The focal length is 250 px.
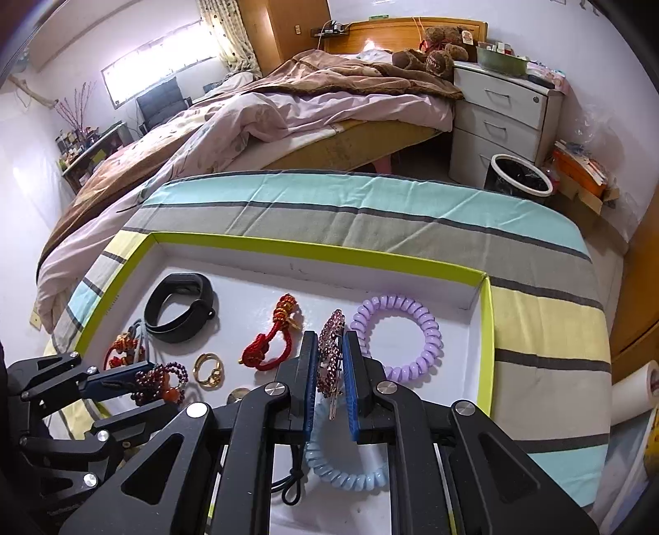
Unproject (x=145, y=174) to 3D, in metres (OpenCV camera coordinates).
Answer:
(-0.563, -0.315, 0.587)

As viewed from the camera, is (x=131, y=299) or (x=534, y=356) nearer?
(x=534, y=356)

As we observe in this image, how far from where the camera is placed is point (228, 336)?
0.154 meters

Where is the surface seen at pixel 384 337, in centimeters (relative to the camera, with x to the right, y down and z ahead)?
(3.2, 3.4, 13.7)

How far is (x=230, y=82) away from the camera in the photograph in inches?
70.68

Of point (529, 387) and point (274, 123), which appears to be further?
point (274, 123)

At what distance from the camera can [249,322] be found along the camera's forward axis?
15.8 cm

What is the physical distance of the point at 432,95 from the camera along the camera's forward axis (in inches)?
28.19

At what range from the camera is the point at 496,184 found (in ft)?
2.113

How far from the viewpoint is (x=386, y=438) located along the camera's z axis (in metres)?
0.066

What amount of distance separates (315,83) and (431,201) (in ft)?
2.613

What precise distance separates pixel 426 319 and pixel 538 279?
0.327ft

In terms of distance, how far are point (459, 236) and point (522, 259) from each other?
0.055 meters

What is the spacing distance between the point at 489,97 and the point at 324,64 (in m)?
1.120

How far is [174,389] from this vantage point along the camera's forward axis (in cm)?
11.6

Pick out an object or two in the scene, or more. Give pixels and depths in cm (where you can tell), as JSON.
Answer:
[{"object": "bed", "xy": [247, 119], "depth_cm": 54.4}, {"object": "pink rhinestone hair clip", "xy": [331, 350], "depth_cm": 12.6}, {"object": "dark red bead bracelet", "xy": [160, 383]}, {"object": "blue coil tie", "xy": [346, 468]}, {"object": "white nightstand", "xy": [502, 119], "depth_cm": 63.3}, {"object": "bin", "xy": [517, 181]}]

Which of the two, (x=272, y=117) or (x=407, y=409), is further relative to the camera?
(x=272, y=117)

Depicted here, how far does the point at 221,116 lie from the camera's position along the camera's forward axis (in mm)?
504
